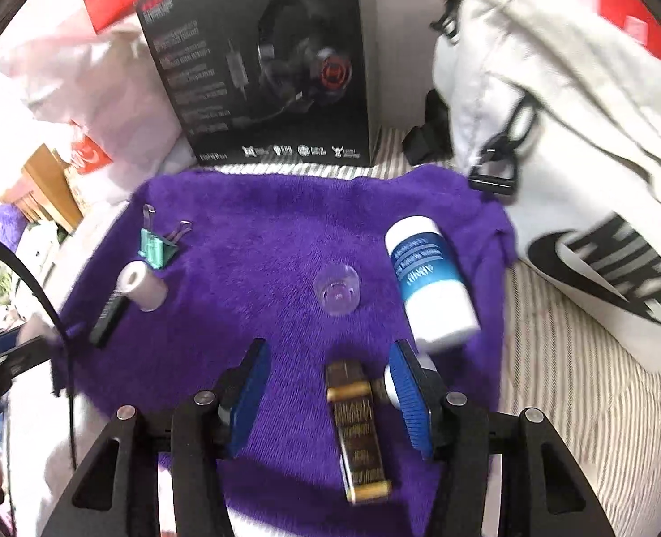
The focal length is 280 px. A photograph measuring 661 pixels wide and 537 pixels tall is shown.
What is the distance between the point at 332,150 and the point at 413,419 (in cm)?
23.7

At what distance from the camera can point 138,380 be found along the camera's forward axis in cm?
15.4

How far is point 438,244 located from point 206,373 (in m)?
0.163

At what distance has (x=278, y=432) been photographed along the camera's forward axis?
0.431 ft

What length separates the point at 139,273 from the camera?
0.172m

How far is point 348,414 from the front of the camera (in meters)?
0.126

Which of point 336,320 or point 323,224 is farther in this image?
point 323,224

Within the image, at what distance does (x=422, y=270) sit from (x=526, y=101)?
11.4cm

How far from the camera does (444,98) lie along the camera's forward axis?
0.199m

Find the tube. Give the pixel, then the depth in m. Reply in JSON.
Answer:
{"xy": [427, 284], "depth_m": 0.134}

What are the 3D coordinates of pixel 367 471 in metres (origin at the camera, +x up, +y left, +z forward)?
(-0.099, -0.018, 0.107)

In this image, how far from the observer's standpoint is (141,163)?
254 millimetres

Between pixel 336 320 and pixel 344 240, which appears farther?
pixel 344 240

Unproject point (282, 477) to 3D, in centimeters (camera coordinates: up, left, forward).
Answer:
(-11.3, 2.6, 11.6)

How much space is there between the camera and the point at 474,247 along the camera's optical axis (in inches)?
6.11

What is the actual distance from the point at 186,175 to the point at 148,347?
0.162 meters

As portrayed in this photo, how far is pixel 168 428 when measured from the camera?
0.206 feet

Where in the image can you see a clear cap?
[336, 290]

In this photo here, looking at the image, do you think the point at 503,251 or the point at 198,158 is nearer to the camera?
the point at 503,251
